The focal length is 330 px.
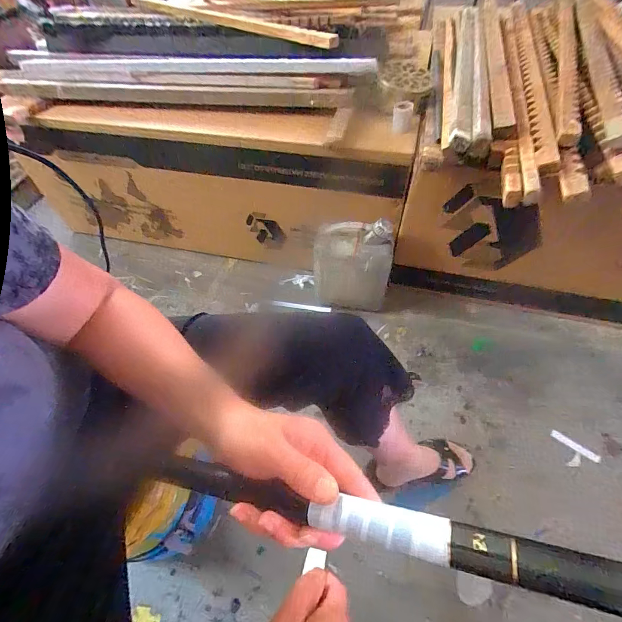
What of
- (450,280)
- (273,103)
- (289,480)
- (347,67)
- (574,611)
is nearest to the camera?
(289,480)

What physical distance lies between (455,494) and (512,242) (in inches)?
23.24

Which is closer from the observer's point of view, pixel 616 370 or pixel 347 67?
pixel 347 67

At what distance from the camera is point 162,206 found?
1.036m

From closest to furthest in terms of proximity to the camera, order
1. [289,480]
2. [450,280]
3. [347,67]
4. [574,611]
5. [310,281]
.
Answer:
[289,480] → [574,611] → [347,67] → [450,280] → [310,281]

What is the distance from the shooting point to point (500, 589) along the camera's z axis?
0.634 meters

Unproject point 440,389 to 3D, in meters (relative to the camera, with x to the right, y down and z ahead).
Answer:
(0.330, 0.199, 0.851)

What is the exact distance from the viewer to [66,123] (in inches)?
36.14

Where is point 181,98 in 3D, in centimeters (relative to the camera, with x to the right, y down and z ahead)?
(-33.8, -55.3, 87.1)

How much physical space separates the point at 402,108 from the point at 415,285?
0.475 m

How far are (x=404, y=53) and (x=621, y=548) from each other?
4.199 feet

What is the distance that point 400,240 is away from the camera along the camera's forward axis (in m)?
0.910

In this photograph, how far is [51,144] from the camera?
0.945 meters

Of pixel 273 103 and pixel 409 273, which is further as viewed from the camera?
pixel 409 273

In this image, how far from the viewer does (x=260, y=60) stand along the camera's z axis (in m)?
0.795

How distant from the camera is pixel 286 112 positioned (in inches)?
32.75

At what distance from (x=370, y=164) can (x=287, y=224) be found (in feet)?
1.007

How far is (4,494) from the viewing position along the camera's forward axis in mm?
217

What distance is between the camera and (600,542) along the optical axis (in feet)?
2.131

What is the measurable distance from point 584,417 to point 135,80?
1384 millimetres

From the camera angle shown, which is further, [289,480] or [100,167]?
[100,167]

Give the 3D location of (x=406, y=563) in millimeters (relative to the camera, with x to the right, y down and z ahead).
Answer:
(185, 487, 647)

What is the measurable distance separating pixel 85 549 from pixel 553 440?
35.32 inches
